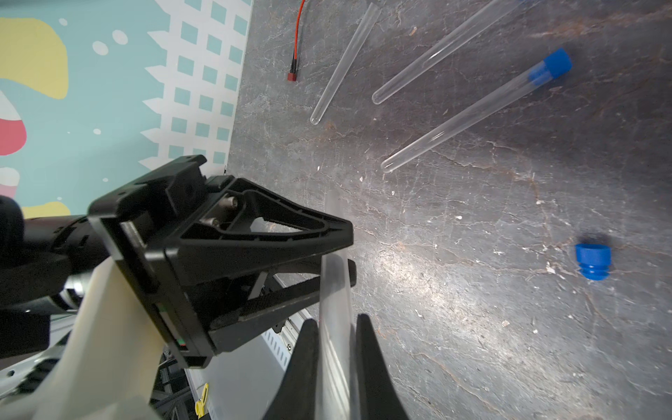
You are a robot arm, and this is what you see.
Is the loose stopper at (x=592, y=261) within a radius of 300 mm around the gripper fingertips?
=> Yes
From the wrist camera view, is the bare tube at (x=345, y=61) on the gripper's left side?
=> No
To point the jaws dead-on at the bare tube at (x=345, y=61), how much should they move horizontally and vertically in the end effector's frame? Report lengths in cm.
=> 1.7 cm right; 10.6 cm up
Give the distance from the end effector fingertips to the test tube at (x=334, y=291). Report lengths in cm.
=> 1.7 cm
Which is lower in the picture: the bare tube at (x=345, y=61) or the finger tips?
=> The finger tips
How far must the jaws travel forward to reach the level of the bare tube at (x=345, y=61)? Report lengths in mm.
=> 299 mm
